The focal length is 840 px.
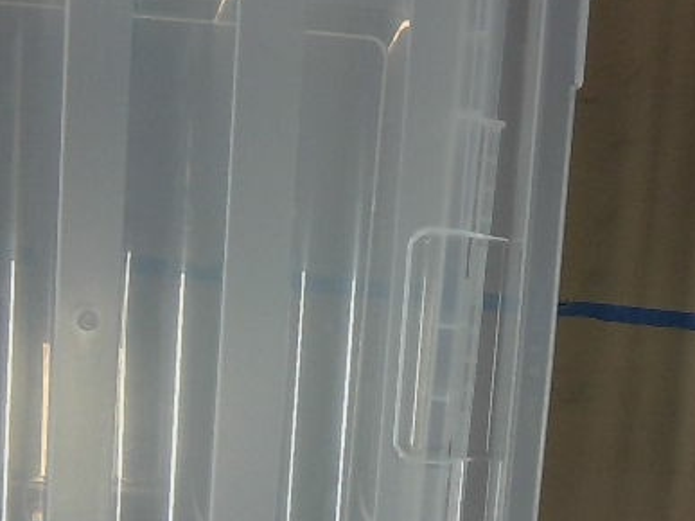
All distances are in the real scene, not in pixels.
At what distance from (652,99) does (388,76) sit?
155 millimetres

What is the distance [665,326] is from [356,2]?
0.249 m

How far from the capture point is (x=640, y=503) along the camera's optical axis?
0.476m

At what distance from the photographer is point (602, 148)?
470 mm

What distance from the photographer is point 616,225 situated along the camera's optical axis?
47.1cm

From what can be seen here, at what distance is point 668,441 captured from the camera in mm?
474

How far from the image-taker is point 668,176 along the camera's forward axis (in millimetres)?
468

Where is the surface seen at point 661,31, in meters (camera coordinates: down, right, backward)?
(-0.129, 0.177, -0.465)

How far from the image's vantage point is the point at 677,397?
1.549 ft

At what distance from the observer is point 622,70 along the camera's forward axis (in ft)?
1.532

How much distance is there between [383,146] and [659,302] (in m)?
0.185

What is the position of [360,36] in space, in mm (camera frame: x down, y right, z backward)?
(-115, 7, -439)

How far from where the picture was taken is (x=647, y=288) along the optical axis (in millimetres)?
471

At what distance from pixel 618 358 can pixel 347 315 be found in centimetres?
16.3

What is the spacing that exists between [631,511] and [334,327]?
210mm

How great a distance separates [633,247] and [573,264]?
0.036 metres

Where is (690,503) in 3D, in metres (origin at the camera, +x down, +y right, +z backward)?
(0.144, 0.203, -0.474)

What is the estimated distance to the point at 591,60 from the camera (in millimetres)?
468
